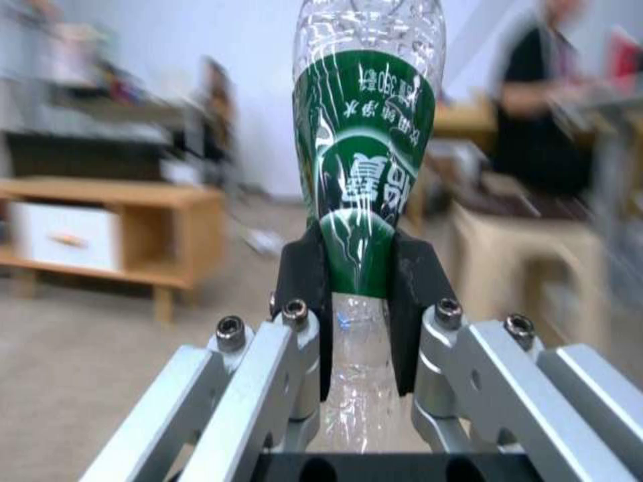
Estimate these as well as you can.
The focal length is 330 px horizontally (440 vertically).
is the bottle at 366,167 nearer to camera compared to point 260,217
Yes.
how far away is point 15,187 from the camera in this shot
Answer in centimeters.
129.3 centimeters.
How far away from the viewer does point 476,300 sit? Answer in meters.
0.794 meters.
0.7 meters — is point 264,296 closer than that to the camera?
No.
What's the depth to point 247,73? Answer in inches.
154.5 inches.
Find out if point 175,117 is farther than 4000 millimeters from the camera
No.
